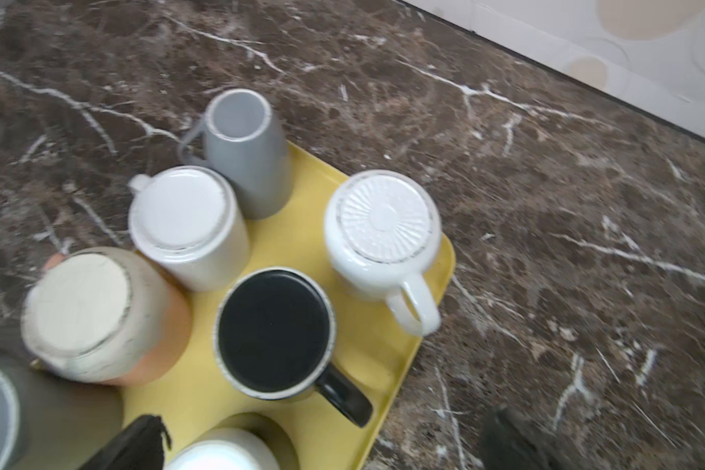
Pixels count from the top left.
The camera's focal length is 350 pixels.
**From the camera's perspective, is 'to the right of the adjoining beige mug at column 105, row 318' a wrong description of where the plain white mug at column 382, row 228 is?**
no

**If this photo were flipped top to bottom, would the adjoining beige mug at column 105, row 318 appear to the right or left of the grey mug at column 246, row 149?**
left

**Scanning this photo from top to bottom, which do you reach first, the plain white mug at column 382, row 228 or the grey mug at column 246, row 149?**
the grey mug

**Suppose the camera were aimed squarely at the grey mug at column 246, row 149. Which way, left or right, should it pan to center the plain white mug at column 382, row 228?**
right

